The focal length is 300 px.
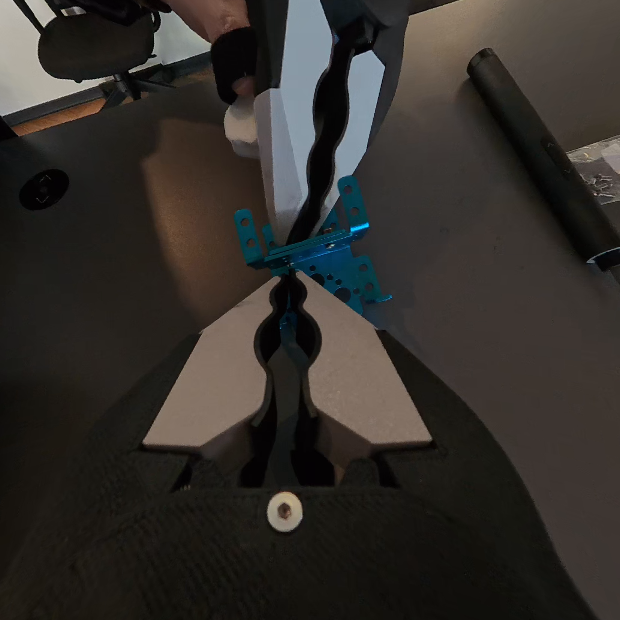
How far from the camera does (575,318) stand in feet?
0.507

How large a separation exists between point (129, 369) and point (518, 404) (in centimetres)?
18.7

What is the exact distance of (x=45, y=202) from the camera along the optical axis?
19.2 centimetres

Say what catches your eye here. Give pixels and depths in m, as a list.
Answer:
- round black grommet (43, 189): 0.195 m
- blue assembly (343, 277): 0.151 m
- office chair (93, 47): 1.245 m
- table (475, 331): 0.154 m

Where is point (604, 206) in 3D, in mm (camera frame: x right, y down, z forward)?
(158, -56, 174)

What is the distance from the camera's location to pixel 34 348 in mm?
157

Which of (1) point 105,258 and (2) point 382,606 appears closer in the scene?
(2) point 382,606

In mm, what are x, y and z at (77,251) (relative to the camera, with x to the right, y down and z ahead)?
(-146, -36, 178)

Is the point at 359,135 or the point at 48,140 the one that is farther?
the point at 48,140

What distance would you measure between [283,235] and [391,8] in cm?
11.9

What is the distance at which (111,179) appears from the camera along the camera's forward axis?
196 millimetres

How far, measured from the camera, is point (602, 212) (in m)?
0.158

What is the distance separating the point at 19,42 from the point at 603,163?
8.429ft

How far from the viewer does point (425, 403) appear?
76 mm

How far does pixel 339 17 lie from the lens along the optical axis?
5.42 inches

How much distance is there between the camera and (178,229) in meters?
0.181

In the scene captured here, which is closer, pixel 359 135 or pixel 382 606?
pixel 382 606

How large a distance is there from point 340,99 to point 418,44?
148 millimetres
